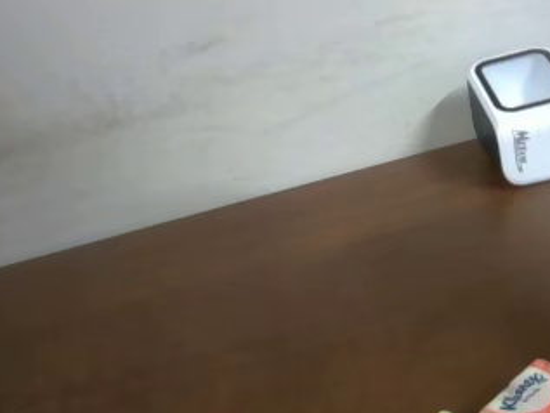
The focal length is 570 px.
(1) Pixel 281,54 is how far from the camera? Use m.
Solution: In camera coordinates, pixel 281,54 has a depth of 0.590 metres.
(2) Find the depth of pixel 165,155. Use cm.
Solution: The distance between the lens and pixel 165,155 is 63.5 centimetres.
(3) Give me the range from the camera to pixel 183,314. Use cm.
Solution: Along the camera's viewing axis, pixel 183,314 is 47.6 centimetres out.
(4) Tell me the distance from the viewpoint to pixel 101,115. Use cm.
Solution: In this image, the depth of pixel 101,115 is roughly 61.7 centimetres.
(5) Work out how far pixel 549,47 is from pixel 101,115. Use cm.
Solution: distance from pixel 549,47 to pixel 101,115 is roughly 47.8 centimetres
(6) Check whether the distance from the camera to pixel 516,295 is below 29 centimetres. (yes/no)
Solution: No.
